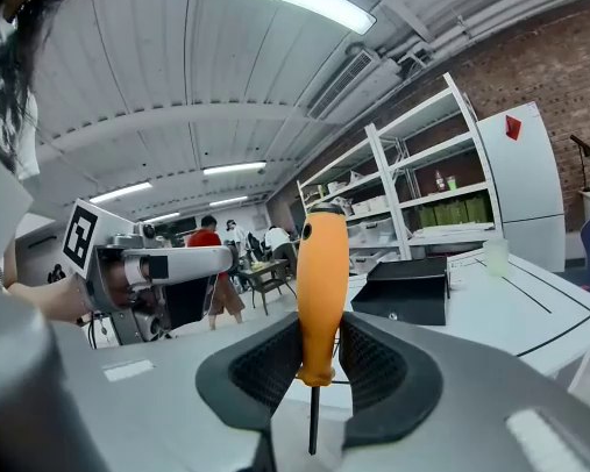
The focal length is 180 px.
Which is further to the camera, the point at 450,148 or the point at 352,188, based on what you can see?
the point at 352,188

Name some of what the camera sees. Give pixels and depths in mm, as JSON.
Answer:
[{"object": "orange-handled screwdriver", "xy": [321, 284], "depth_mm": 92}]

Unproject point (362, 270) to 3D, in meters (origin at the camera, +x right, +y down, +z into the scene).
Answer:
(0.949, 0.502, 2.373)

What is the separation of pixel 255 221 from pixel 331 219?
19.603ft

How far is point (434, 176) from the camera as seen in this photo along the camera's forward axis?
1.694m

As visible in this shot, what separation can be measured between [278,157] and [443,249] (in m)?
3.980

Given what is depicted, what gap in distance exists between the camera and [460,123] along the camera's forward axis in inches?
47.42

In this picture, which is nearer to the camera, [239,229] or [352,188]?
[352,188]

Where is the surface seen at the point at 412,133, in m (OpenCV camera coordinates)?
(1.482, -1.324, 1.730)

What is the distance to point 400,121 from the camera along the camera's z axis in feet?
4.456

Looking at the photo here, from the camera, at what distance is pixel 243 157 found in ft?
12.167

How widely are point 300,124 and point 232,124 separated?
124.1 cm

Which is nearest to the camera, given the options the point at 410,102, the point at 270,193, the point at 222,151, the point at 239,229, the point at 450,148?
the point at 450,148

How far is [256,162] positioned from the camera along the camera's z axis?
3395mm

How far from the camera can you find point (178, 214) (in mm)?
5003

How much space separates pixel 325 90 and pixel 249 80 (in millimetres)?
1036

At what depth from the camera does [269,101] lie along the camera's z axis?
2129 millimetres

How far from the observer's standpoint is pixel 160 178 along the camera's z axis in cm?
327.7
